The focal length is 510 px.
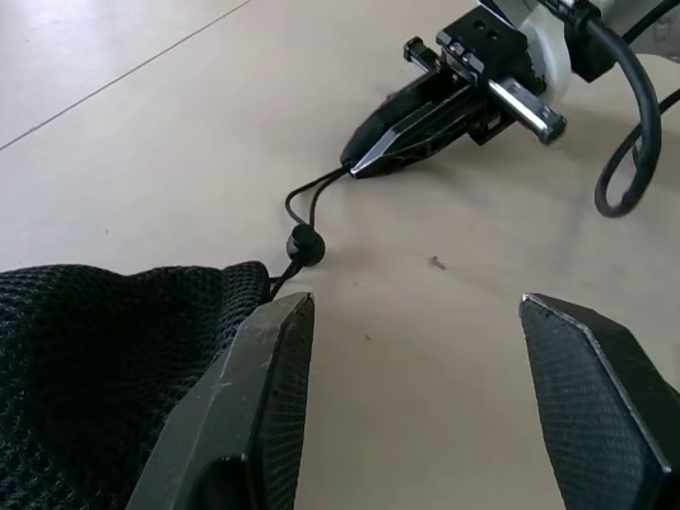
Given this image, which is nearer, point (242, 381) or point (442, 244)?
point (242, 381)

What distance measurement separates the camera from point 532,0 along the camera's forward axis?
0.22 metres

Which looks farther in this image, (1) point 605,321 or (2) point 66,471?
(2) point 66,471

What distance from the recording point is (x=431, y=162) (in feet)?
0.84

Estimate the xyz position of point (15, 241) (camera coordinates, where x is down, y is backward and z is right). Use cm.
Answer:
(-0.5, -19.2, -12.0)

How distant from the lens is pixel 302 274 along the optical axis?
197mm

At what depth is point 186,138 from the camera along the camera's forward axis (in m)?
0.24

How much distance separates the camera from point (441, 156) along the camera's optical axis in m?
0.26

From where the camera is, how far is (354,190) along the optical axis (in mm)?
234

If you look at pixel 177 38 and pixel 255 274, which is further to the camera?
pixel 177 38

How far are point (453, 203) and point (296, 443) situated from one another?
17.7cm

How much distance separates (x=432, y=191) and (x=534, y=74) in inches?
2.77

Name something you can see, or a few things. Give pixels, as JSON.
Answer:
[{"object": "mesh fabric", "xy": [74, 389]}]

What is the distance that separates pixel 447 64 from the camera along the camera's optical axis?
0.787 ft

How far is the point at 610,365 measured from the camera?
0.222ft

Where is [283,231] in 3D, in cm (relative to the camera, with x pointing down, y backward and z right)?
(-1.0, -21.0, -2.3)
